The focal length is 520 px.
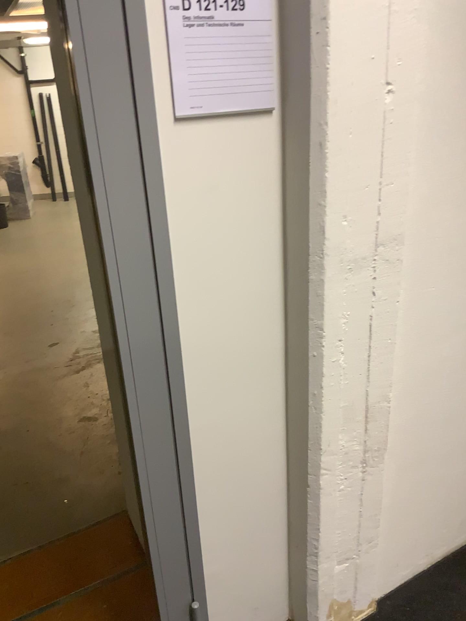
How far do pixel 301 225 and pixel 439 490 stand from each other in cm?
106

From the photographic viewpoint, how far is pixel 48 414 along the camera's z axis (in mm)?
3283

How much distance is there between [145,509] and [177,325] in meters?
0.51

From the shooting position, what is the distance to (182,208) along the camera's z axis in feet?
3.36

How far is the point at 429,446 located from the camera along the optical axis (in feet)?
5.01

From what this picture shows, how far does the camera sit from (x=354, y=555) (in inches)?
58.8

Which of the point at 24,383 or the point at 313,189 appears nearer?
the point at 313,189

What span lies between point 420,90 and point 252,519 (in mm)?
1132

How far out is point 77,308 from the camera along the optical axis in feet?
10.8

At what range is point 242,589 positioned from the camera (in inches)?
58.3

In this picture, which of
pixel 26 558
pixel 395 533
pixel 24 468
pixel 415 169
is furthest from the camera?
pixel 24 468

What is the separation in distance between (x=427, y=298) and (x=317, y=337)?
35 centimetres

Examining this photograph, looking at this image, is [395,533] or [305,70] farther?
[395,533]

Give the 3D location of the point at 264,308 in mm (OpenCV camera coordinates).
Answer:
(76, 10, 1197)

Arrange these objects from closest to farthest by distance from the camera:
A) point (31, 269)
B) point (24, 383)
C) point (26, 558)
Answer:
point (26, 558) → point (31, 269) → point (24, 383)

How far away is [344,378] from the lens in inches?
48.3

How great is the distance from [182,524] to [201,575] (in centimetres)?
21

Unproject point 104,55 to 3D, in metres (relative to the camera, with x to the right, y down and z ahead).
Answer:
(-0.21, -0.42, 0.87)

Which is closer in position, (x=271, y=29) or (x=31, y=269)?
(x=271, y=29)

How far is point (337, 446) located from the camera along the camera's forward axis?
130cm

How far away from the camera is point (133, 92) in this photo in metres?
0.90

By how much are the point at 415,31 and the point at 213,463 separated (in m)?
1.05

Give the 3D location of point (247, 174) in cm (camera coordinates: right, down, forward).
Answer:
(3, -27, 106)
